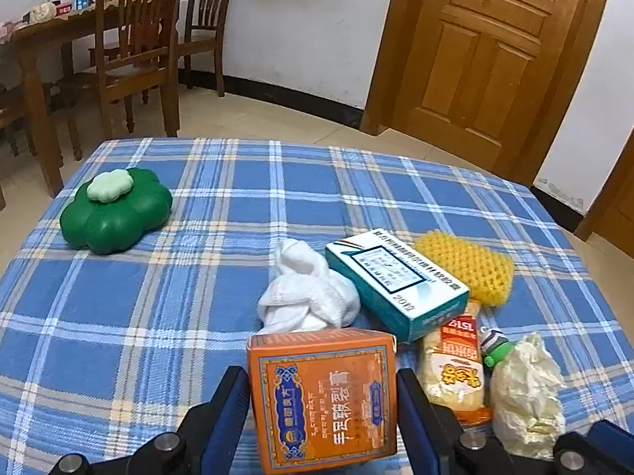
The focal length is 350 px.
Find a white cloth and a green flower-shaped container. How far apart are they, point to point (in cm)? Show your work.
White cloth: at (307, 291), depth ≈ 17.6 cm
Green flower-shaped container: at (118, 209), depth ≈ 21.7 cm
Offset in the image plane ≈ 15.4 cm
Depth offset = 21.7 − 17.6 = 4.1 cm
Total distance = √(offset in the image plane² + depth offset²) = √(15.4² + 4.1²) = 15.9 cm
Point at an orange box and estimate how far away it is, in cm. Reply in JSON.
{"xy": [326, 401], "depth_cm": 10.6}
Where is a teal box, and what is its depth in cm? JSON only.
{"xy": [397, 283], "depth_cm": 19.9}
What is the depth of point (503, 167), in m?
1.718
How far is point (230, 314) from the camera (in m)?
0.206
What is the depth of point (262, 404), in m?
0.103
